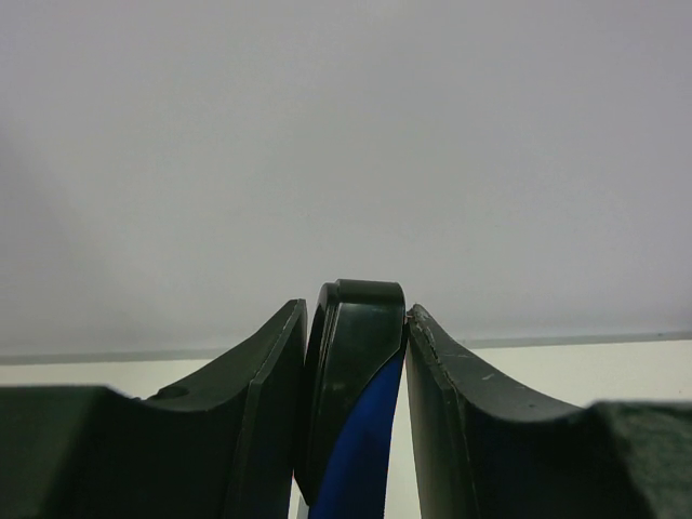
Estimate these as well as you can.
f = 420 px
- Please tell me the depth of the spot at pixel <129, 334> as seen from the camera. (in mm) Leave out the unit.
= 569
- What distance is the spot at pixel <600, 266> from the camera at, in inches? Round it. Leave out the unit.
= 22
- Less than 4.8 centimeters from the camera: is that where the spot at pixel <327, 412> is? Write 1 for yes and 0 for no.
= 0
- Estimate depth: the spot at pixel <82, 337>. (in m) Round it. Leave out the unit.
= 0.57
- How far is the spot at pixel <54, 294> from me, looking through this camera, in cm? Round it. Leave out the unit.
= 53
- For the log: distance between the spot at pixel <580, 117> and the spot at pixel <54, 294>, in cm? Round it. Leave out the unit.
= 66
